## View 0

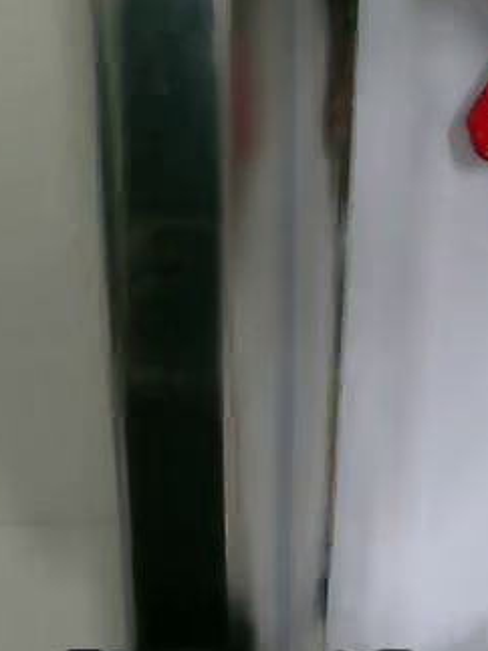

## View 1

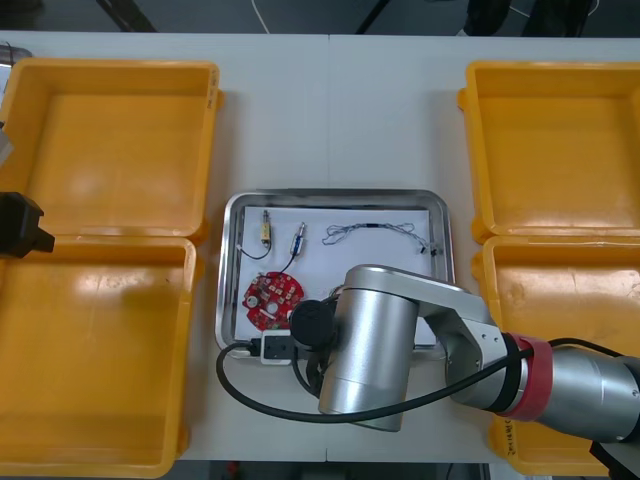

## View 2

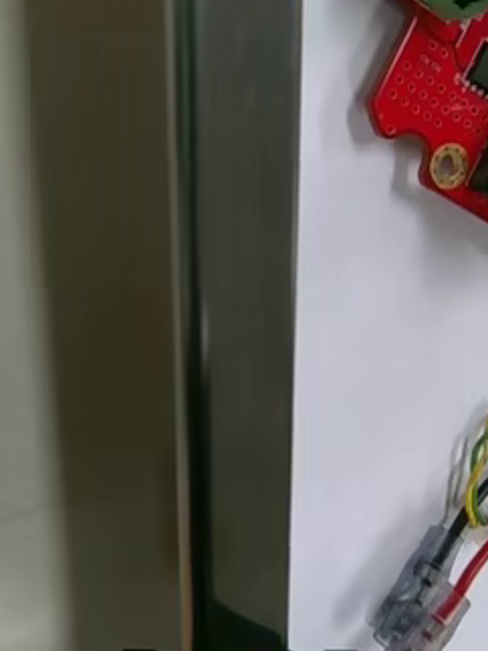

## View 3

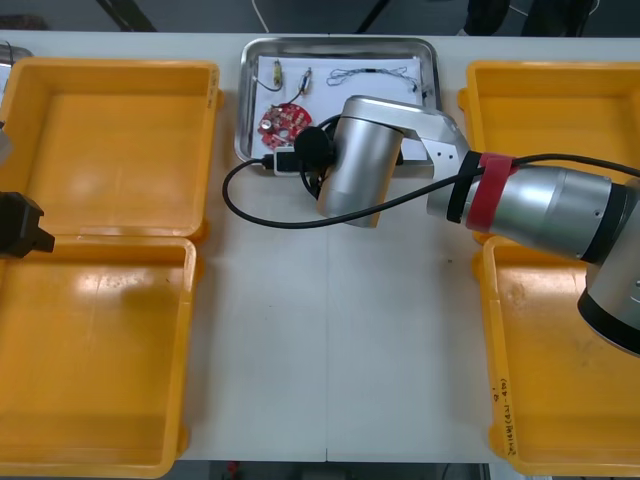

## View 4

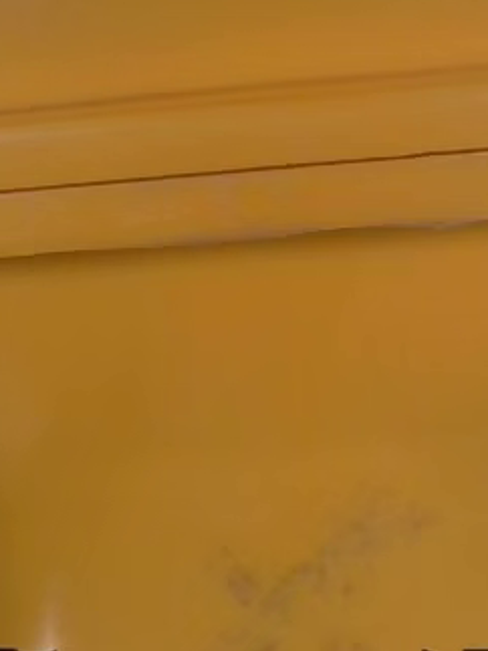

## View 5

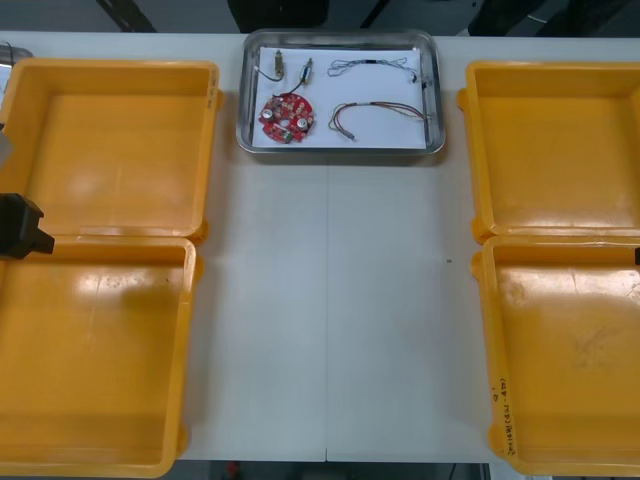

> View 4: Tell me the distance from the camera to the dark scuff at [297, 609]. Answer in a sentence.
From the lens, the dark scuff at [297, 609] is about 283 millimetres away.
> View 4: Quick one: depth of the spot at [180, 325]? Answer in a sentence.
Seen from the camera, the spot at [180, 325] lies at a depth of 258 millimetres.
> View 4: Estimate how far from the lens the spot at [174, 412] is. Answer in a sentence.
The spot at [174, 412] lies at roughly 266 millimetres from the camera.
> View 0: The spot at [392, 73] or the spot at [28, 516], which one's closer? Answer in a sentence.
Weighing the spot at [28, 516] against the spot at [392, 73] for camera distance, the nearer is the spot at [392, 73].
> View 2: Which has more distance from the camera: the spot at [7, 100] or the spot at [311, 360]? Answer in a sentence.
Of the spot at [311, 360] and the spot at [7, 100], the more remote from the camera is the spot at [311, 360].
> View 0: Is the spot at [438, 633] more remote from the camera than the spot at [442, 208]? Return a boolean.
True
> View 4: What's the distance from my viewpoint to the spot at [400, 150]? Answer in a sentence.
The z-distance from the camera to the spot at [400, 150] is 178 millimetres.
